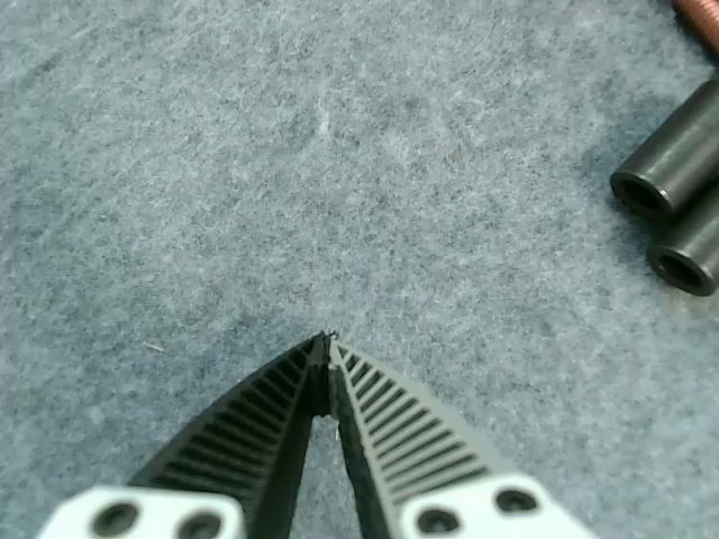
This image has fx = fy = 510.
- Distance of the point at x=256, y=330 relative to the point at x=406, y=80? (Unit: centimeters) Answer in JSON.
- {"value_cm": 8.4}
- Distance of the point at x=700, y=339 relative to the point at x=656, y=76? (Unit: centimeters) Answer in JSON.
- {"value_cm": 7.2}
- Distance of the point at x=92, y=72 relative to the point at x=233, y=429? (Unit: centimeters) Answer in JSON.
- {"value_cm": 12.8}
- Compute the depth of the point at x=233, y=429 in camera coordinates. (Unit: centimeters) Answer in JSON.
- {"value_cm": 9.2}
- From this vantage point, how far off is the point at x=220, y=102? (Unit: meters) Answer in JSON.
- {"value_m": 0.153}
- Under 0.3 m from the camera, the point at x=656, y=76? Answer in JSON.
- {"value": true}
